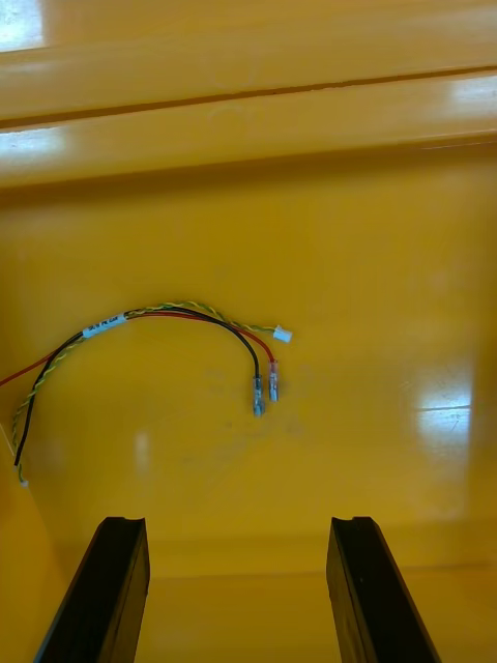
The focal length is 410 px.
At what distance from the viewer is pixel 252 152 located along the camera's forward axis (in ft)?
0.385

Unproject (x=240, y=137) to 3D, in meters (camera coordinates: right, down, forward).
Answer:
(0.000, -0.055, 0.115)

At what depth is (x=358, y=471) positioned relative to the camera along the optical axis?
24.7 cm

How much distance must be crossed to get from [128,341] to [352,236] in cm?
12.2

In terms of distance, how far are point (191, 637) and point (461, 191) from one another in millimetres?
306

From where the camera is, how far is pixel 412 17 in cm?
10.4

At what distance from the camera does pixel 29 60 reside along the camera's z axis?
0.354 ft

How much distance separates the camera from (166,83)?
0.357 feet

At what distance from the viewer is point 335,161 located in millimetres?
175

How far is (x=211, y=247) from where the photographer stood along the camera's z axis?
191 mm

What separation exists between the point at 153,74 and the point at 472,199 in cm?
14.6

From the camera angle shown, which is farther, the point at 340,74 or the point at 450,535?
the point at 450,535

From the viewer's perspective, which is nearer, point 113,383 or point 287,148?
point 287,148

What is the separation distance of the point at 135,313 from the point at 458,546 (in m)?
0.263

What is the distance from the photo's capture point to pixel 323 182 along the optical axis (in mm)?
179

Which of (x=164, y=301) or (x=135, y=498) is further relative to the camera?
(x=135, y=498)

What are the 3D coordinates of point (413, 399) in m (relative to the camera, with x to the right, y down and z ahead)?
(0.096, 0.038, 0.225)

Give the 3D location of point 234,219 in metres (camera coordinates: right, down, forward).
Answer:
(-0.002, -0.051, 0.186)

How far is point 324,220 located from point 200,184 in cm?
5.8

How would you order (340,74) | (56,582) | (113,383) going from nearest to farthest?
(340,74) < (113,383) < (56,582)

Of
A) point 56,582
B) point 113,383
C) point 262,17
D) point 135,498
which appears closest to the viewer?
point 262,17

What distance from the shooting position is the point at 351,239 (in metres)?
0.189

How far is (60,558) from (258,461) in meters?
0.164
